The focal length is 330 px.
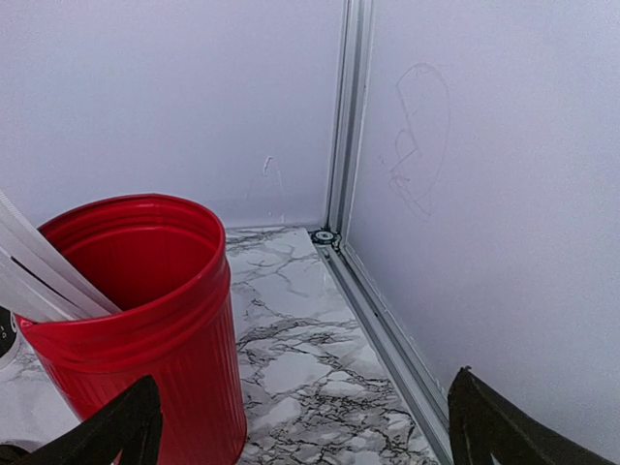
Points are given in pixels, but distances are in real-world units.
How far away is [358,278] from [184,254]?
0.285 meters

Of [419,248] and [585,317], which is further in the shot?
[419,248]

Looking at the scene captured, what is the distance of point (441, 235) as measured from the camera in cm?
29.8

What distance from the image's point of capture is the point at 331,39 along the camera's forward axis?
41.6cm

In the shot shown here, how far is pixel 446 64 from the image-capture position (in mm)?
265

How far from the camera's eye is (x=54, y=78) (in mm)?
338

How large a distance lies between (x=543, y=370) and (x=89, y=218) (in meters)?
0.302

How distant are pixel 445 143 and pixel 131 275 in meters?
0.278

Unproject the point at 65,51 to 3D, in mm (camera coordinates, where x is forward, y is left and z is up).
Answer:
(327, 318, 239)

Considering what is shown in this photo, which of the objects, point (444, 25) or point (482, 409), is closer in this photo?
point (482, 409)

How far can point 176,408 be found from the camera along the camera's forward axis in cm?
11.9

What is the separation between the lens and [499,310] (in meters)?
0.223

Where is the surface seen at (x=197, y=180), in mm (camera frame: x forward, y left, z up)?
(462, 151, 71)

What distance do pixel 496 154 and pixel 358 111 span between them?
25.7 centimetres

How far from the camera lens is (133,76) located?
0.372 m

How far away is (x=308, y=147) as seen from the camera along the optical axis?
0.483m

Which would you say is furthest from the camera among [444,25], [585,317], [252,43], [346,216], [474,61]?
[346,216]
